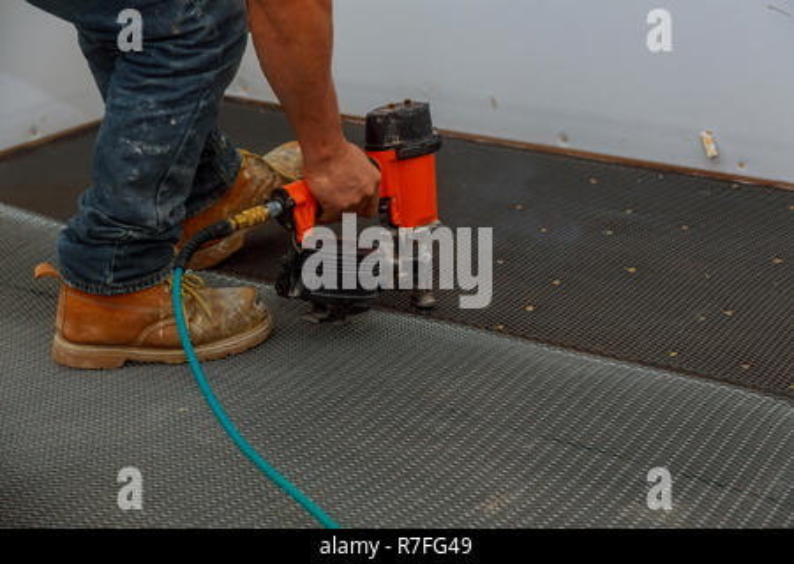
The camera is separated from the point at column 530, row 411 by one hundred seventy-five centimetres.
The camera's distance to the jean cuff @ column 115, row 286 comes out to one hundred eighty-two centimetres.
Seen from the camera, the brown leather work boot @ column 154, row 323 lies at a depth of one hundred eighty-five centimetres.
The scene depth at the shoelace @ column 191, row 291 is one hundred ninety centimetres.
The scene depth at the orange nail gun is one hundred ninety-seven centimetres.
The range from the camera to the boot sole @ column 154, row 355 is one hundred eighty-eight centimetres.
